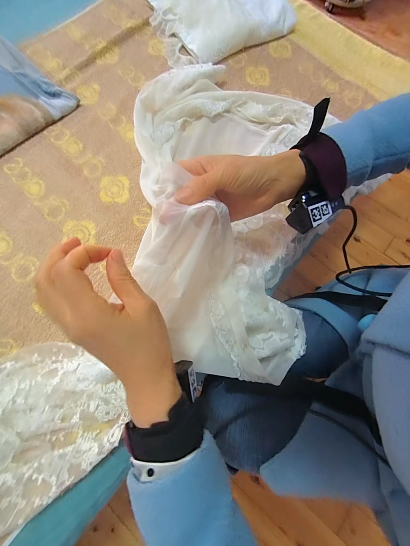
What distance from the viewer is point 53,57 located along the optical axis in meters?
0.437

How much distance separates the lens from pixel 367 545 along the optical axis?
663mm

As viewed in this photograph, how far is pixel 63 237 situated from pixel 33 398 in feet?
0.734

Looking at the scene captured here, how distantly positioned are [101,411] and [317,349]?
1.116 feet

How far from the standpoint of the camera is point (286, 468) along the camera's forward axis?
31.4cm

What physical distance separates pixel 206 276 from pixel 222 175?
0.124m

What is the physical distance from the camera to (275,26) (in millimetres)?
440

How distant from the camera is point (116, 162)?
385 millimetres

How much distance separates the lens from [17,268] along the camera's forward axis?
0.350 meters

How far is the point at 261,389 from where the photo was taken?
0.350 metres

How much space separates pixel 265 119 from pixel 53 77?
1.349ft

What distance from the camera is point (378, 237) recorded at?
867 millimetres

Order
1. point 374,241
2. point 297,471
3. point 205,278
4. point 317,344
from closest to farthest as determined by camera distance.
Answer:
point 205,278
point 297,471
point 317,344
point 374,241

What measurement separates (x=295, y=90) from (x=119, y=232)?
44.7 cm

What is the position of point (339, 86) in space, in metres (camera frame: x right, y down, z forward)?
(0.278, -0.386, 0.443)

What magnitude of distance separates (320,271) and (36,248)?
81.6cm

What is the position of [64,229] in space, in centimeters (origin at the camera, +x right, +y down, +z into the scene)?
(-22.0, -7.1, 36.2)

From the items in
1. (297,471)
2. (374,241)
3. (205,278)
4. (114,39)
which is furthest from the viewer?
(374,241)

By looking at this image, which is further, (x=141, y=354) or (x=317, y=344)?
(x=317, y=344)

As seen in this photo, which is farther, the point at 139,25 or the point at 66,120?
the point at 139,25

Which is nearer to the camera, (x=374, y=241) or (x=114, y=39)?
(x=114, y=39)

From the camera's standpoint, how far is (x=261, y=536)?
2.230 ft

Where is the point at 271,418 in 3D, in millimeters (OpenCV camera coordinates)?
(92, 199, 328)
